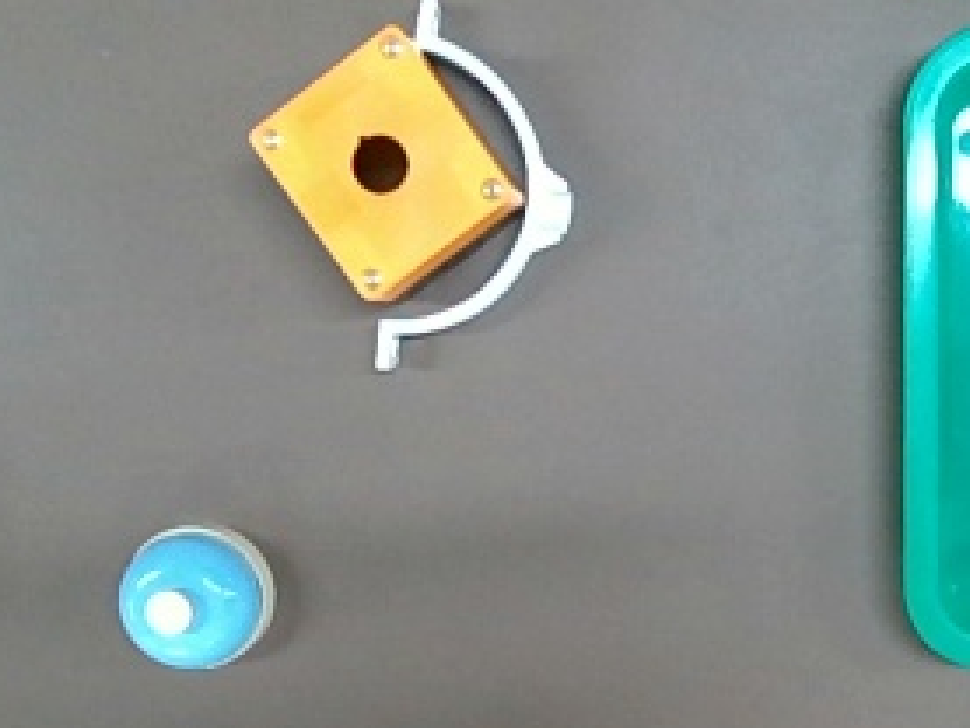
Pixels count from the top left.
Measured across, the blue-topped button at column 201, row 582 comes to 6.3 cm.
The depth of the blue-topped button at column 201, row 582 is 57.3 cm.
